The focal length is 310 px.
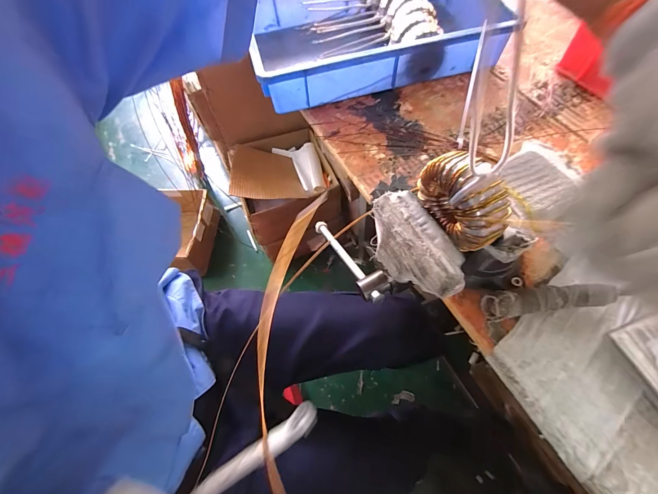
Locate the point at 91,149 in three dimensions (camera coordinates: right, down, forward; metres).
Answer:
(-0.130, -0.053, 0.170)

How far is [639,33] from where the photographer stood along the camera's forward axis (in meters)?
0.11

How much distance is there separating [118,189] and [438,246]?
231 millimetres

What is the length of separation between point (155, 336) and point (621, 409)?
433 mm

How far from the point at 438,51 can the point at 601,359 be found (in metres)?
0.47

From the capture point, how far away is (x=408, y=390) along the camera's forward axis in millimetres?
997

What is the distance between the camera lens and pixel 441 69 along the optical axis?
53.3cm

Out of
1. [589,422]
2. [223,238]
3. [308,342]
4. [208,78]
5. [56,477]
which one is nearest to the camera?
[56,477]

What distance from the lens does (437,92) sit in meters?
0.54

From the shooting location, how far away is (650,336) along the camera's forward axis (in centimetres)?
30.5

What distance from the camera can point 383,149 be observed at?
0.48m

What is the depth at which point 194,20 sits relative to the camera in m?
0.21

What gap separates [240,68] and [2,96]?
2.815 feet

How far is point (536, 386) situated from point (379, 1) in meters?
0.68

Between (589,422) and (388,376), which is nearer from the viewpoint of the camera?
(589,422)

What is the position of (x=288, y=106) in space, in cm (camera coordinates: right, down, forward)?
(-6.7, -23.3, 51.6)

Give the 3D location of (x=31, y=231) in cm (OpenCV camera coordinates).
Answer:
(-17.5, -0.9, 18.2)

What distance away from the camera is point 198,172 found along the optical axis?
1.38 m

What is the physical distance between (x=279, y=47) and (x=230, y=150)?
1.625 ft

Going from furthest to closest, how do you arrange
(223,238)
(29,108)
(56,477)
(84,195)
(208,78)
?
(223,238)
(208,78)
(56,477)
(84,195)
(29,108)

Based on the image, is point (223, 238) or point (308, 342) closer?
point (308, 342)

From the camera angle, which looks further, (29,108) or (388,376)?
(388,376)

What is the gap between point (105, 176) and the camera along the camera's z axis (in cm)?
17.9
